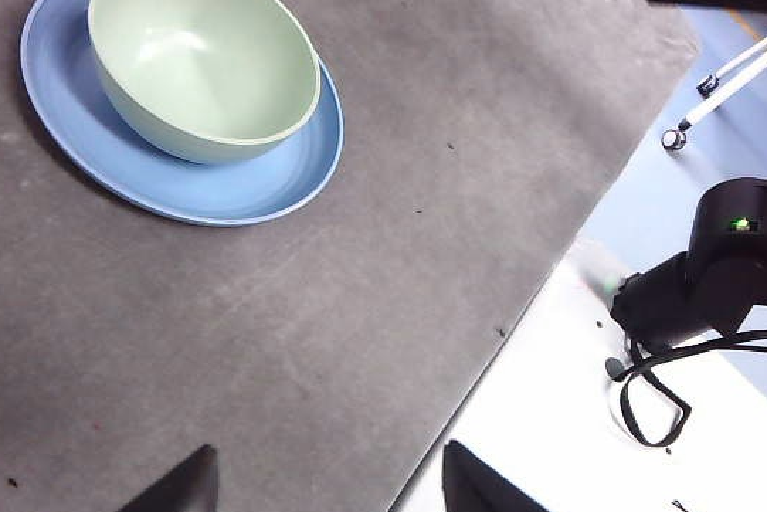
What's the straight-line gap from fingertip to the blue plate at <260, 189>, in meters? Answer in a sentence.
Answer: The separation between the fingertips and the blue plate at <260, 189> measures 0.318 m.
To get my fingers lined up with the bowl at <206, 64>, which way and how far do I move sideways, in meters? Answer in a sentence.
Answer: To line the gripper up with the bowl at <206, 64>, it needs to move 0.088 m left.
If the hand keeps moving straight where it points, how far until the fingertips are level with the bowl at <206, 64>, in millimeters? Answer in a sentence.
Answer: Along where the gripper points, the separation between its tips and the bowl at <206, 64> is 369 mm.
